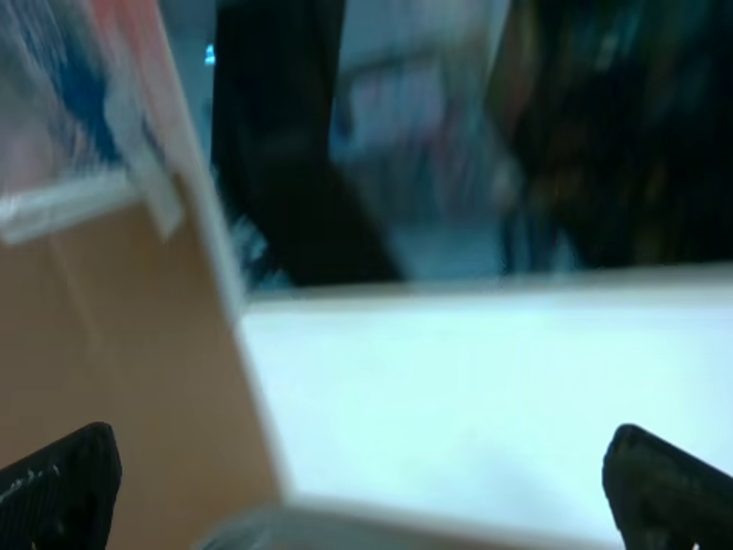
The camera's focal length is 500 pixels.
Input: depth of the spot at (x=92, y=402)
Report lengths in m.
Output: The spot at (x=92, y=402) sits 0.585 m from the camera.
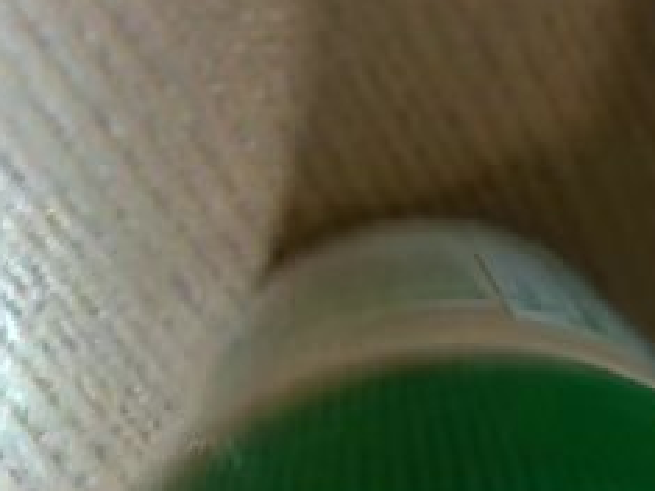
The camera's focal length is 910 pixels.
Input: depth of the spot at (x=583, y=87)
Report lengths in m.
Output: The spot at (x=583, y=87) sits 0.127 m from the camera.
